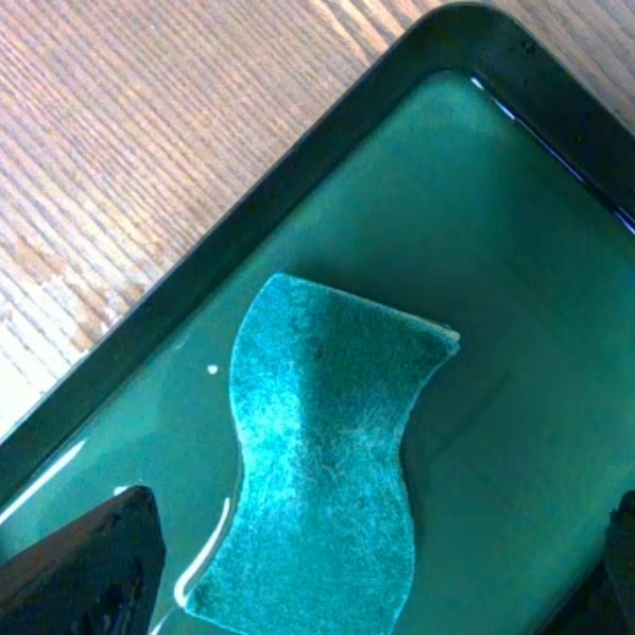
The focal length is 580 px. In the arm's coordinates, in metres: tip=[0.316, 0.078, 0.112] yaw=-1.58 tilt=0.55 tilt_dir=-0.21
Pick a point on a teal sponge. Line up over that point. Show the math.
Teal sponge: at (321, 440)
Going straight down, the gripper lands at: (347, 440)
Offset right in the image ≈ -0.009 m
Offset up in the image ≈ 0.000 m
Image right, in the arm's axes = (cos(yaw), sin(yaw)) = (cos(-1.58), sin(-1.58)) = (-0.009, -1.000)
Image up, in the arm's axes = (-sin(yaw), cos(yaw)) = (1.000, -0.009)
Move = offset right × image right + offset up × image up = -0.009 × (-0.009, -1.000) + 0.000 × (1.000, -0.009) = (0.000, 0.009) m
Target = tip + move = (0.316, 0.078) + (0.000, 0.009) = (0.316, 0.087) m
Distance to move = √(0.000² + 0.009²) = 0.009 m
Already lined up (within 0.02 m)? 0.009 < 0.02, so yes
